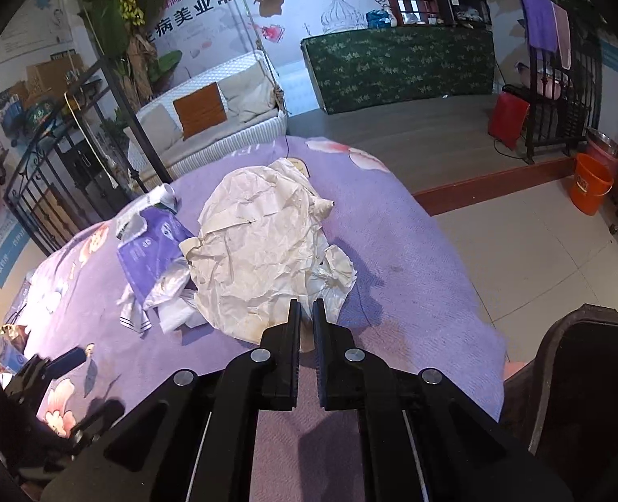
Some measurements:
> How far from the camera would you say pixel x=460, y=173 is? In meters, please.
Around 1.009 meters.
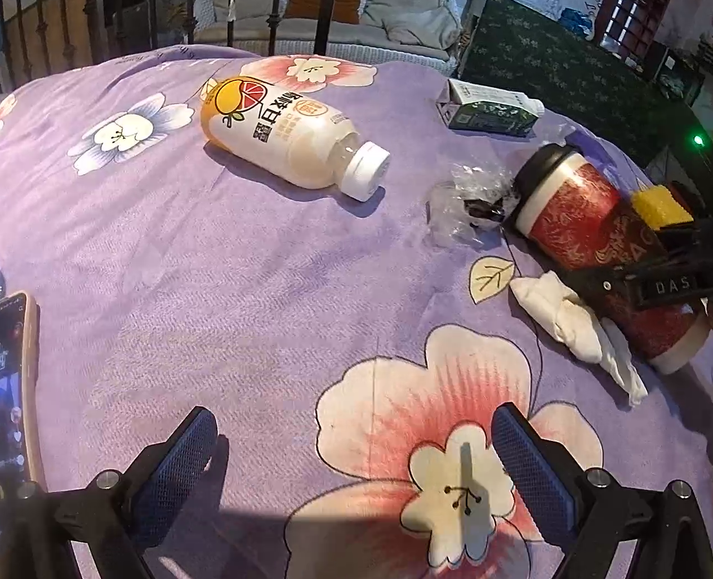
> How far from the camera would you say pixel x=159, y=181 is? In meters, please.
Around 0.172 meters.
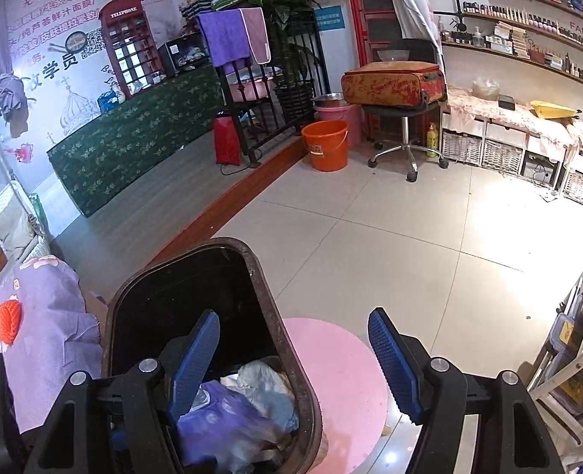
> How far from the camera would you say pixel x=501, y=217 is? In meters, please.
Around 0.991 meters.
